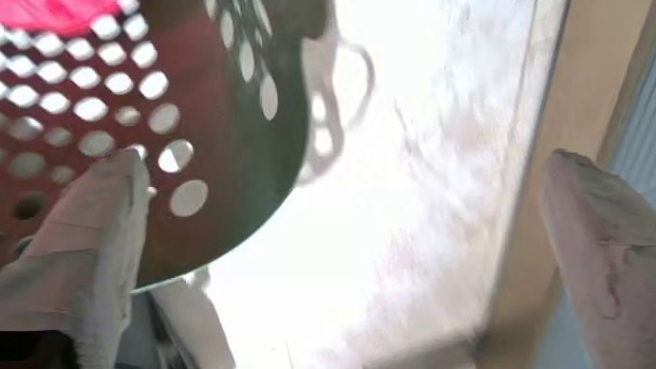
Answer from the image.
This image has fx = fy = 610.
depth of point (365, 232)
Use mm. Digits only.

810

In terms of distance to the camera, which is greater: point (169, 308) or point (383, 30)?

point (169, 308)

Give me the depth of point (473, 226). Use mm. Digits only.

890

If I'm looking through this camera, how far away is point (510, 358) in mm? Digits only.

1063

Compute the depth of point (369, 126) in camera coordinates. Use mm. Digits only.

684

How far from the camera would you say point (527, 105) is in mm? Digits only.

763

